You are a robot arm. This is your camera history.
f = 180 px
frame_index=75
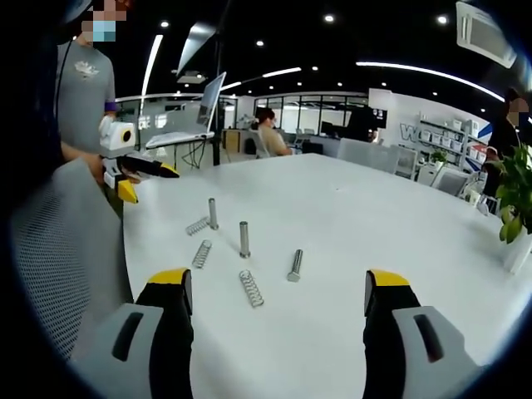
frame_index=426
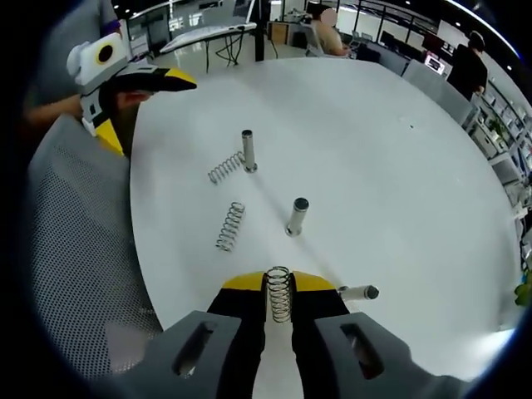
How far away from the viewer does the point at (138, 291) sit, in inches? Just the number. 5.5
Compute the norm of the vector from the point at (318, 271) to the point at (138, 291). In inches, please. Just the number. 8.2
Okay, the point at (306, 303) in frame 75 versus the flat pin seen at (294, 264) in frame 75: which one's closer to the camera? point at (306, 303) in frame 75
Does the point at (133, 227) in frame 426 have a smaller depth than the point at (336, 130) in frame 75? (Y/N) Y
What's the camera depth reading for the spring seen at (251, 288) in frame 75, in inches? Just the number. 7.9
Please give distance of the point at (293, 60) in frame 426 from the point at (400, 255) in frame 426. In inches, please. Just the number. 26.6
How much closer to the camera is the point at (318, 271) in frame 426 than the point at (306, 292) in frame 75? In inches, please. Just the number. 1.4
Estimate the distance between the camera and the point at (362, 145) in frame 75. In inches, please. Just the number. 42.5
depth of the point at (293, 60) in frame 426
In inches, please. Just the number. 20.0
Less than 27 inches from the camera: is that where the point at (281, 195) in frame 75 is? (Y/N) Y
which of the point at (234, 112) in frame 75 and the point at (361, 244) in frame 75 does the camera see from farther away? point at (234, 112) in frame 75
